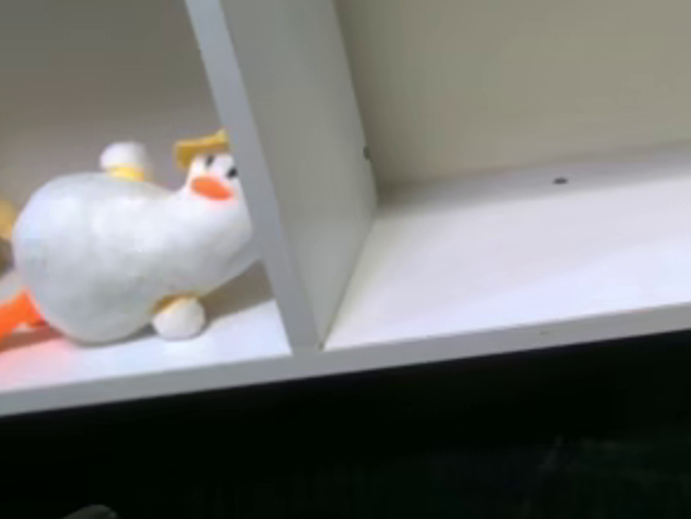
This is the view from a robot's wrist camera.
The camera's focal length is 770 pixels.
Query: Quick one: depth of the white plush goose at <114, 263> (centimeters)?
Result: 35.4 cm.
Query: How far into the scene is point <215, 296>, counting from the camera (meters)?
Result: 0.390 m.
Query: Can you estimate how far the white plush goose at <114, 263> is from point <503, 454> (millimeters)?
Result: 201 mm.
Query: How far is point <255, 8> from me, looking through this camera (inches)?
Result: 12.1 in.
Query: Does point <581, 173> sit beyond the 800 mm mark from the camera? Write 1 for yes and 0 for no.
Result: 0
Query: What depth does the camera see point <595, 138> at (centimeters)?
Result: 46.7 cm.
